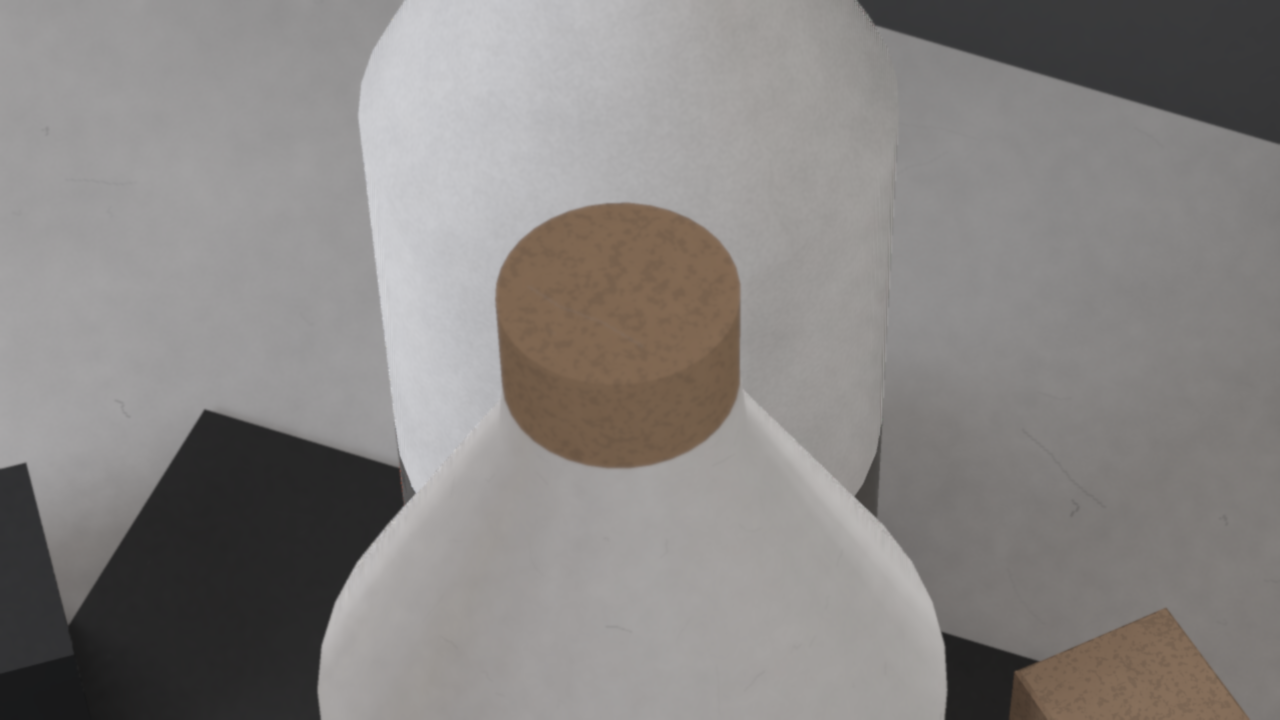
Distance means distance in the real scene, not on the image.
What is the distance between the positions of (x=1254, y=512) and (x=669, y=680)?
1.257 ft

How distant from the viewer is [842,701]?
0.433 metres

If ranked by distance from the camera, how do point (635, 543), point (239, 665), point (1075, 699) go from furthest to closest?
point (239, 665), point (1075, 699), point (635, 543)

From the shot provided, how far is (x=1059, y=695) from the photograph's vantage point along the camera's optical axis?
2.106 feet

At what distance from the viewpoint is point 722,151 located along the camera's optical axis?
0.500 metres

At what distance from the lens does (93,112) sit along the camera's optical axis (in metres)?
0.870

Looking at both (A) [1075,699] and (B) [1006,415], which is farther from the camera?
(B) [1006,415]

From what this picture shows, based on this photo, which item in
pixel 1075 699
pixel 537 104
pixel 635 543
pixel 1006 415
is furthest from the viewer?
pixel 1006 415

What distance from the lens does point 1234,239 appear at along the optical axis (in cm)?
83.1

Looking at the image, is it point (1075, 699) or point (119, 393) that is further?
point (119, 393)

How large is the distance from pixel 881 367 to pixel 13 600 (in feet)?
0.719

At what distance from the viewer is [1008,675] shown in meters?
0.741

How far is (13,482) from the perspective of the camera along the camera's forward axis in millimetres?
713

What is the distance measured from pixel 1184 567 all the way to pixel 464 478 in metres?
0.370

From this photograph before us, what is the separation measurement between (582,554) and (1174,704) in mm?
258

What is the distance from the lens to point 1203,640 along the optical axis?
0.750 meters

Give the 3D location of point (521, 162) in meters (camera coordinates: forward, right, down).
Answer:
(0.501, -0.018, -0.030)

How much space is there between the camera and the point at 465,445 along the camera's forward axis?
43.4 cm

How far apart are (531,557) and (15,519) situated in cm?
31.6

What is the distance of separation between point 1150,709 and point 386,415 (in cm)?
23.3

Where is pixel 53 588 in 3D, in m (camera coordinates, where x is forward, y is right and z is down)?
(0.694, -0.124, 0.048)

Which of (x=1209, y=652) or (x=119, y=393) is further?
(x=119, y=393)

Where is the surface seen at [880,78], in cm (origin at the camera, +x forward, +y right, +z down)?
(52.7, 3.9, -4.5)
